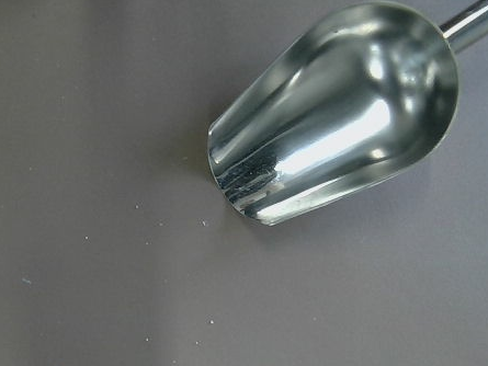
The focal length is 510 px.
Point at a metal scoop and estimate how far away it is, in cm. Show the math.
Position in the image: (355, 103)
Opposite edges: (331, 13), (444, 133)
Apparent size = sqrt((444 - 331)^2 + (133 - 13)^2) = 165 px
Physical size: about 9.1 cm
Distance from the camera = focal length * physical size / apparent size = 510 * 9.1 / 165 = 28.1 cm
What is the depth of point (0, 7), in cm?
31.8
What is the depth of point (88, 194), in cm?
31.9
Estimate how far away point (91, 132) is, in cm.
31.9
